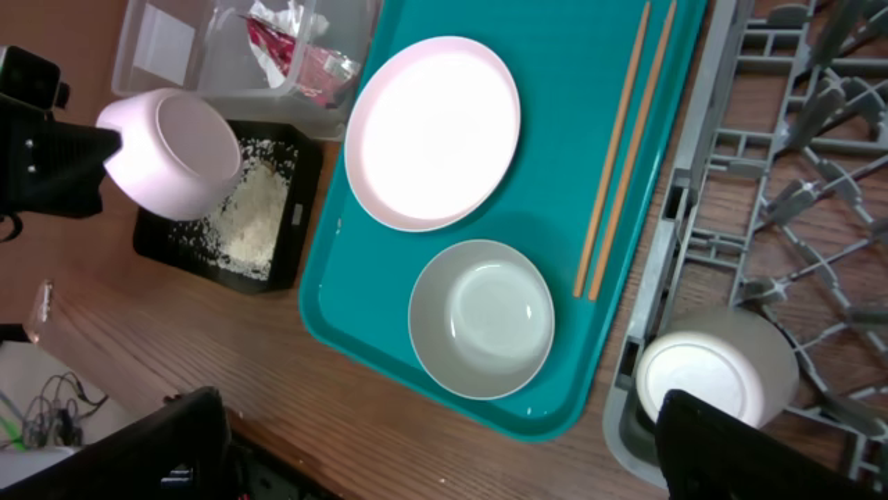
how far left right up down to get on the dish at (436, 115)
Reply in plain English.
Adjust 0.6 centimeters left and 0.7 centimeters up.
How much space is there between your fingertips and the bowl at (482, 310)? Reply in plain English.
Roughly 29.5 centimeters.
I need the approach-axis distance from the fingertips to the dish at (436, 115). Reply in plain English.
37.3 centimeters more.
